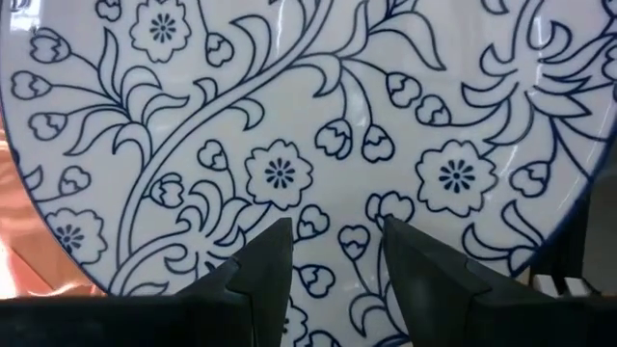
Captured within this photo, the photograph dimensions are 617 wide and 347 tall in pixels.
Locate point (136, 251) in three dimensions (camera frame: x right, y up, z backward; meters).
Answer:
(-0.067, -0.028, -0.118)

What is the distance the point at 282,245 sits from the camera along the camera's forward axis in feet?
0.28

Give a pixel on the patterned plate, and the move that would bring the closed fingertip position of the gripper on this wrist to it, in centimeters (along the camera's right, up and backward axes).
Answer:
(288, 125), offset (-1.8, 3.7, -0.3)

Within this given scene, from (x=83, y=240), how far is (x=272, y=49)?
0.10m

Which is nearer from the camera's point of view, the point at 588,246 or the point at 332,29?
the point at 332,29

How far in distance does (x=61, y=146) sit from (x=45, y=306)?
11.5 cm

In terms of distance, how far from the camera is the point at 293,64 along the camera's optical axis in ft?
0.37

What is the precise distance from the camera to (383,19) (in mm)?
109

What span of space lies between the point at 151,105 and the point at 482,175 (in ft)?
0.40

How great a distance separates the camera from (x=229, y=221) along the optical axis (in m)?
0.11

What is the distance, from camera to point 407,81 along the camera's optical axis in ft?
0.35

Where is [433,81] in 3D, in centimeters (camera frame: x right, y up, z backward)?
(4.1, 3.2, -10.4)

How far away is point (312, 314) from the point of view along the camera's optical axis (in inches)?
4.18

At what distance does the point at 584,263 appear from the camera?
13.6 centimetres

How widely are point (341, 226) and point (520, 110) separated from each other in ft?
0.22

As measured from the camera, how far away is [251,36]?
0.12 m

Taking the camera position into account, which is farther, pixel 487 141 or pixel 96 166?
pixel 96 166
